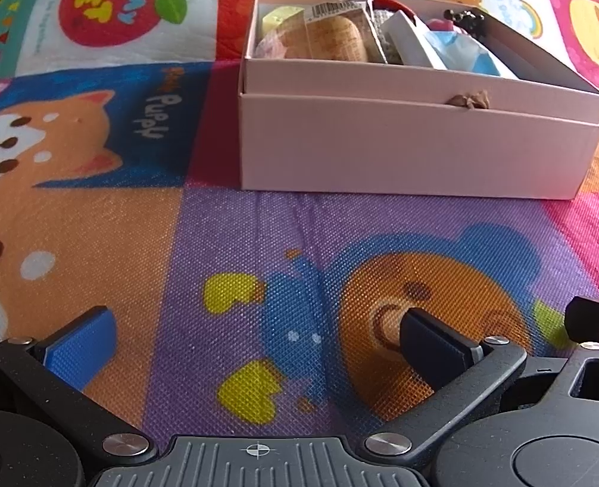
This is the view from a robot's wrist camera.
What distance separates the spot at pixel column 149, row 87 from the camera?
A. 16.5 cm B. 31.1 cm
B. 31.1 cm
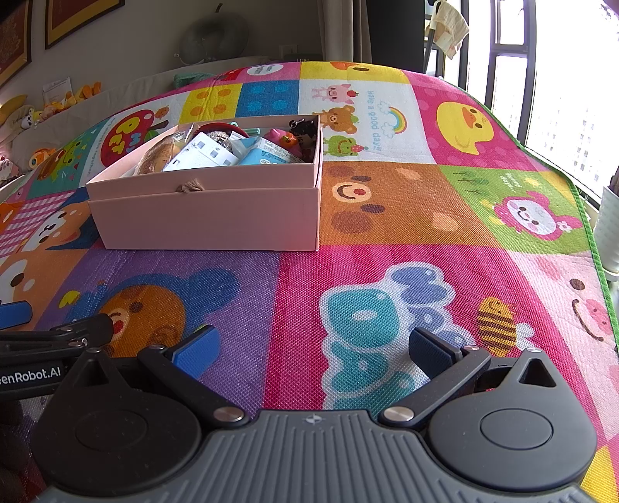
What distance separates the spot at pixel column 116, row 213 from the camera?
A. 34.2 cm B. 19.4 cm
B. 19.4 cm
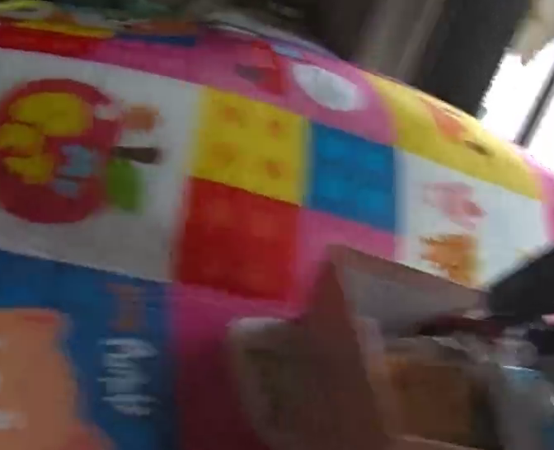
What distance separates the spot at pixel column 533, row 372 from the camera?
A. 36.6 cm B. 66.3 cm
A. 36.6 cm
